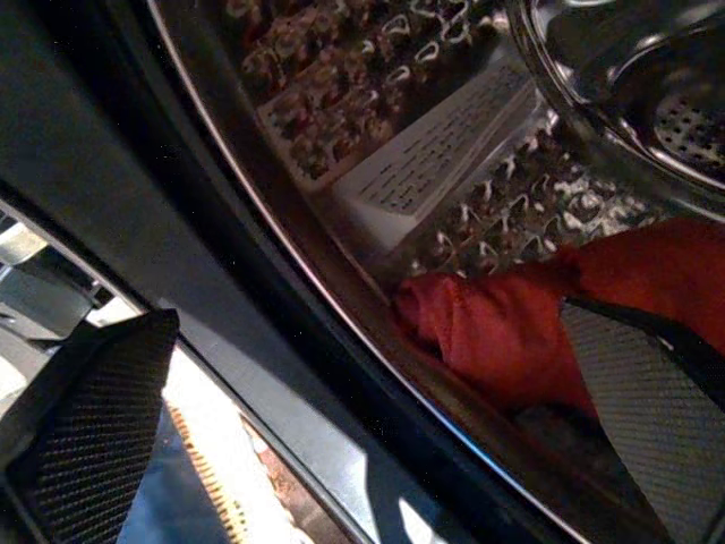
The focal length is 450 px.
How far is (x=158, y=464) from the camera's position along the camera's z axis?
255 mm

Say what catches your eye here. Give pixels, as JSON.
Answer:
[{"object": "perforated drum", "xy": [453, 149]}, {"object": "coral-red garment", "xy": [510, 329]}]

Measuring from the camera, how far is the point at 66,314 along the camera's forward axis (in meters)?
0.24
